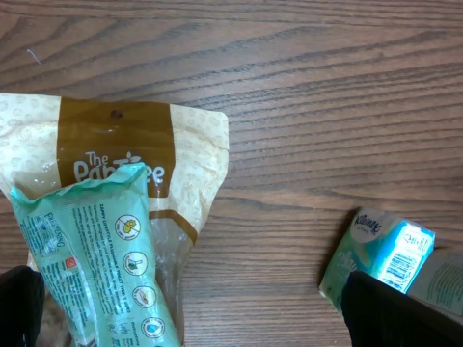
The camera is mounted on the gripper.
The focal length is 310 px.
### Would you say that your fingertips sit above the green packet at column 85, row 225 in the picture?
no

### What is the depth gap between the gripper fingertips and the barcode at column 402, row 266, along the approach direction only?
3.0 inches

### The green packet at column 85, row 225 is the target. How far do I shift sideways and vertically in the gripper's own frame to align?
left 2.0 inches; down 0.8 inches

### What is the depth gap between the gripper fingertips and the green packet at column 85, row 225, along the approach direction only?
2.4 inches

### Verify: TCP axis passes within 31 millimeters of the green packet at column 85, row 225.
no

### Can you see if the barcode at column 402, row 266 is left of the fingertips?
no

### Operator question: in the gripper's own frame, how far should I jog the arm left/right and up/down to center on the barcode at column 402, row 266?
right 5.2 inches; down 2.5 inches

